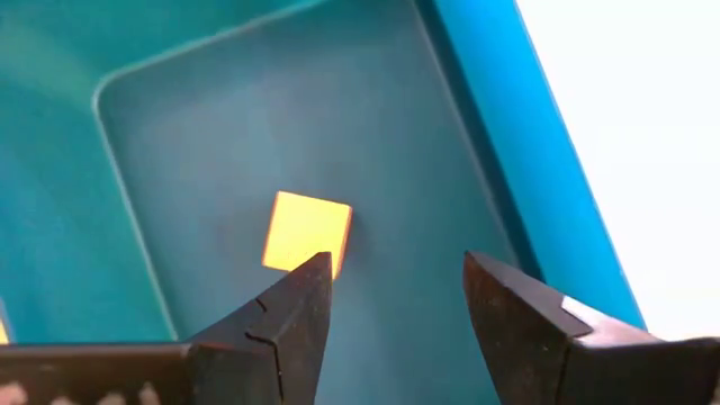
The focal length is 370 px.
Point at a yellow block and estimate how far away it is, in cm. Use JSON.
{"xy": [308, 230], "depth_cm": 14.4}
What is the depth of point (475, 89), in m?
0.170
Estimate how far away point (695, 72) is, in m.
0.183
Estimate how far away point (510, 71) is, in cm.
13.8
